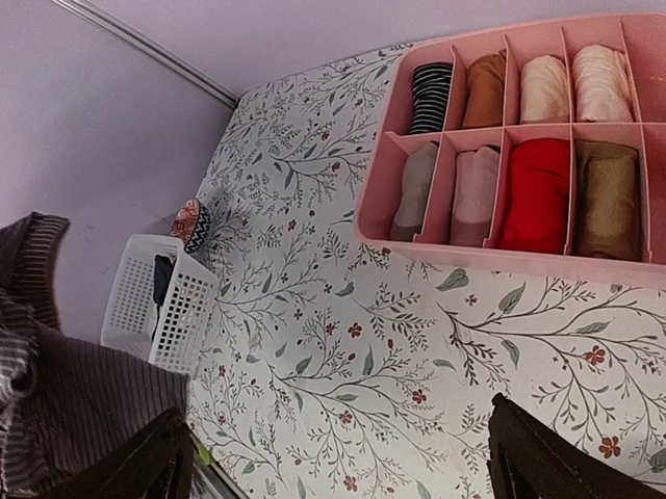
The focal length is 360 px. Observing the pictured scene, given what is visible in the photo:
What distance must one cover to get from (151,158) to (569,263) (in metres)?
0.847

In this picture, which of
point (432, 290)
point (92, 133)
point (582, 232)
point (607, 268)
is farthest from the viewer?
point (92, 133)

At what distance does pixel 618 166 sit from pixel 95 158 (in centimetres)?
89.3

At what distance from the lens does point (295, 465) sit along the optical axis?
1.194 ft

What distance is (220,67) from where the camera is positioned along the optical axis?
73.4 cm

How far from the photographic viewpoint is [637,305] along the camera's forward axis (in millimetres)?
207

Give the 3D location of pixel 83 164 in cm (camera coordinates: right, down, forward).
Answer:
(-55.9, -18.4, 64.0)

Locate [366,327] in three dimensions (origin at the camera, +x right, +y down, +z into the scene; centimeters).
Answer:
(3.4, 8.6, 37.1)

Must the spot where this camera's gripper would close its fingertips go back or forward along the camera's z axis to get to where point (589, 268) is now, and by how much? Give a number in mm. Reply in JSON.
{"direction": "forward", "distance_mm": 101}

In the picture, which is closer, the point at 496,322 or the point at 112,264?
the point at 496,322

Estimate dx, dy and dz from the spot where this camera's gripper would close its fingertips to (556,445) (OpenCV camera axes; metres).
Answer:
(0.050, -0.006, -0.031)

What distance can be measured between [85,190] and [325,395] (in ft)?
2.232

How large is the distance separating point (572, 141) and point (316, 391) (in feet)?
1.171

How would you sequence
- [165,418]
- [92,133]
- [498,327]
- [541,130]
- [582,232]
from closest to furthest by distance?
[165,418], [582,232], [541,130], [498,327], [92,133]

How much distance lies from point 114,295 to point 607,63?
0.918 m

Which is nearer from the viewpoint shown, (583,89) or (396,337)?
(583,89)

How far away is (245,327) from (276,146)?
325 millimetres

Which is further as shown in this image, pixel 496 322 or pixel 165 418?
pixel 496 322

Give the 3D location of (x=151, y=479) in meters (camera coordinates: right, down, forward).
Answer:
(-0.049, 0.062, 0.072)

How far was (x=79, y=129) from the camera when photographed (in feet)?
2.028

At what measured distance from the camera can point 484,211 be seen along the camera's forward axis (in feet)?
0.915

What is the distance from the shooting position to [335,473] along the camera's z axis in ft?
1.077

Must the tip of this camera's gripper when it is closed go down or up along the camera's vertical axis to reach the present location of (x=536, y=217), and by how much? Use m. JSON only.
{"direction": "up", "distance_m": 0.074}

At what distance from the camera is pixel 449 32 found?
1.426 ft

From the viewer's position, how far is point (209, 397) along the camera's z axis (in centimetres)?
50.9

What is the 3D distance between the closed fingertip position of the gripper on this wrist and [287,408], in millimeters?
345

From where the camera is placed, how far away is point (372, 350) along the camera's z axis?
1.171ft
